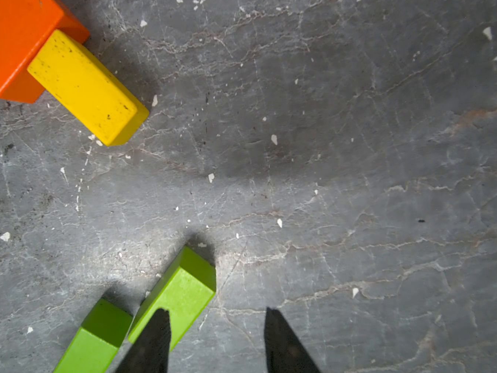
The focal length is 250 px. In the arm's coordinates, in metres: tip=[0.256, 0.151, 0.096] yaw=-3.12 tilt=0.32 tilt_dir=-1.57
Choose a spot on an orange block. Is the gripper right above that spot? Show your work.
Orange block: pixel (3, 43)
Where the gripper would land: (223, 234)
Error right in the picture ≈ -0.119 m
Error up in the picture ≈ 0.112 m
Picture right, in the arm's axes = (cos(yaw), sin(yaw)) = (cos(-3.12), sin(-3.12)) = (-1.000, -0.022)
Picture up, in the arm's axes = (-sin(yaw), cos(yaw)) = (0.022, -1.000)
Move = error right * picture right + error up * picture up = -0.119 * (-1.000, -0.022) + 0.112 * (0.022, -1.000) = (0.121, -0.109) m
New position = tip + move = (0.256, 0.151) + (0.121, -0.109) = (0.377, 0.042) m
Length of the move = sqrt(0.121^2 + (-0.109)^2) = 0.163 m
Lined up (within 0.02 m)? 0.163 >= 0.02, so no
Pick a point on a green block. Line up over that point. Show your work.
Green block: pixel (90, 354)
Where the gripper would land: (223, 234)
Error right in the picture ≈ -0.087 m
Error up in the picture ≈ -0.066 m
Picture right, in the arm's axes = (cos(yaw), sin(yaw)) = (cos(-3.12), sin(-3.12)) = (-1.000, -0.022)
Picture up, in the arm's axes = (-sin(yaw), cos(yaw)) = (0.022, -1.000)
Move = error right * picture right + error up * picture up = -0.087 * (-1.000, -0.022) + (-0.066) * (0.022, -1.000) = (0.086, 0.068) m
New position = tip + move = (0.256, 0.151) + (0.086, 0.068) = (0.342, 0.219) m
Length of the move = sqrt(0.086^2 + 0.068^2) = 0.110 m
Lined up before moving (within 0.02 m)? 0.110 >= 0.02, so no
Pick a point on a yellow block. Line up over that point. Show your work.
Yellow block: pixel (65, 68)
Where the gripper would land: (223, 234)
Error right in the picture ≈ -0.088 m
Error up in the picture ≈ 0.100 m
Picture right, in the arm's axes = (cos(yaw), sin(yaw)) = (cos(-3.12), sin(-3.12)) = (-1.000, -0.022)
Picture up, in the arm's axes = (-sin(yaw), cos(yaw)) = (0.022, -1.000)
Move = error right * picture right + error up * picture up = -0.088 * (-1.000, -0.022) + 0.100 * (0.022, -1.000) = (0.090, -0.098) m
New position = tip + move = (0.256, 0.151) + (0.090, -0.098) = (0.346, 0.053) m
Length of the move = sqrt(0.090^2 + (-0.098)^2) = 0.133 m
Lined up before moving (within 0.02 m)? 0.133 >= 0.02, so no
